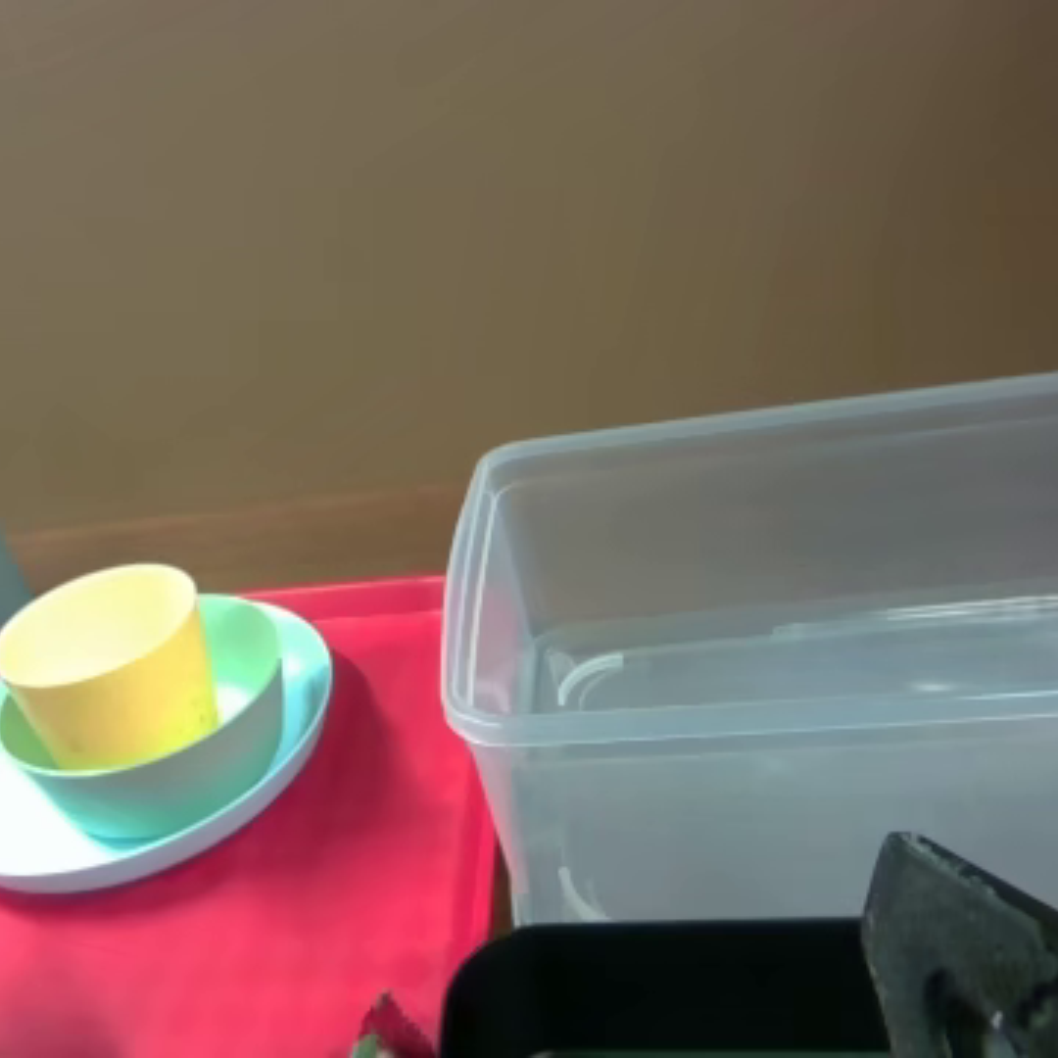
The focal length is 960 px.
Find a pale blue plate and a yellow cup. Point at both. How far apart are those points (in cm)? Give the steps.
Pale blue plate: pixel (16, 841), depth ≈ 37.7 cm
Yellow cup: pixel (101, 650), depth ≈ 34.3 cm
Difference across the image ≈ 9.2 cm
Depth difference = 37.7 - 34.3 = 3.4 cm
Straight-line distance = √(difference across the image² + depth difference²) = √(9.2² + 3.4²) = 9.8 cm
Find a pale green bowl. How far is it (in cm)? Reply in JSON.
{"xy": [160, 794], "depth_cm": 34.6}
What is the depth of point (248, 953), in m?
0.314
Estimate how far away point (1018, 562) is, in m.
0.387
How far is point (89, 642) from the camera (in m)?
0.346
